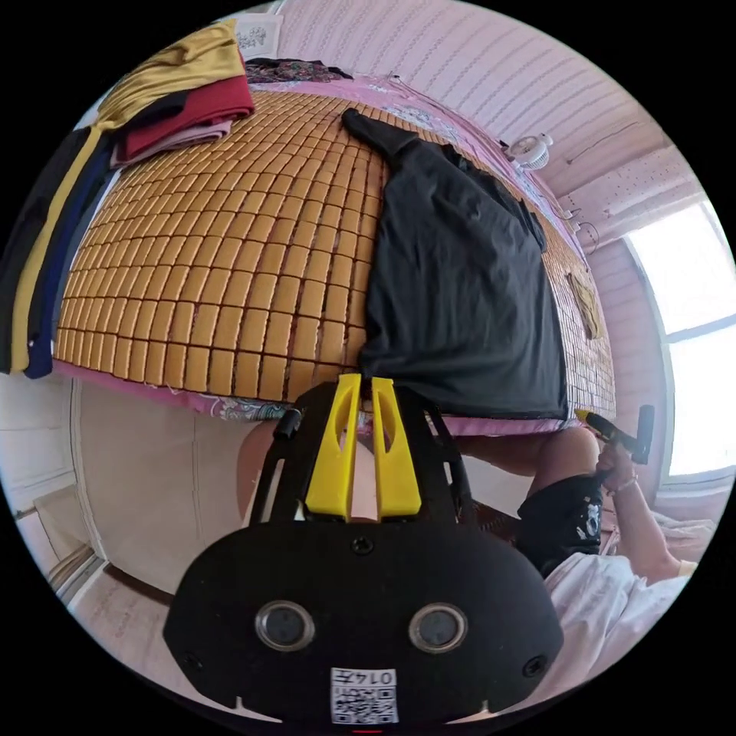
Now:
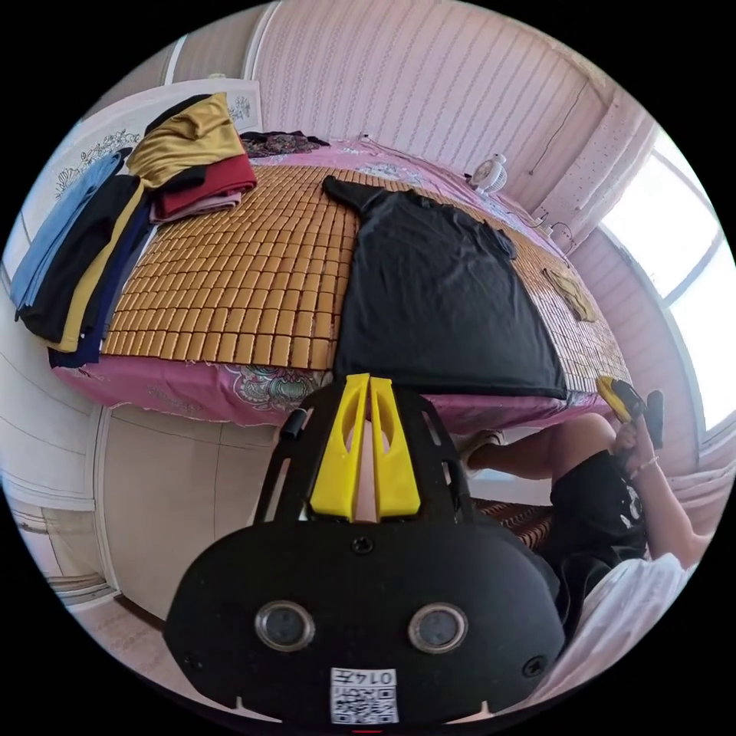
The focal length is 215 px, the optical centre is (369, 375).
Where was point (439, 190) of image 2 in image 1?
[476, 153]
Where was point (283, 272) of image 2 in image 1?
[276, 243]
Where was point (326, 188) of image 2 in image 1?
[346, 122]
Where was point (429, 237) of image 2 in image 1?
[467, 211]
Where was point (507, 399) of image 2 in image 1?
[513, 423]
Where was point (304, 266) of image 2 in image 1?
[309, 235]
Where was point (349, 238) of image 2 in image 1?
[374, 196]
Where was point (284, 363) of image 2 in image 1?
[278, 395]
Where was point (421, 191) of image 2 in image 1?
[457, 149]
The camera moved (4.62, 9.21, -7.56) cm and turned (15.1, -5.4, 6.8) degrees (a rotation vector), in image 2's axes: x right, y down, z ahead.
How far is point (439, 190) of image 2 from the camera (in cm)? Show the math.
Match in image 1: (476, 153)
Lens distortion: too large to triangulate
Depth ≈ 74.4 cm
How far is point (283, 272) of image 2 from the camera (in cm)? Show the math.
Match in image 1: (276, 243)
Lens distortion: too large to triangulate
Depth ≈ 31.5 cm
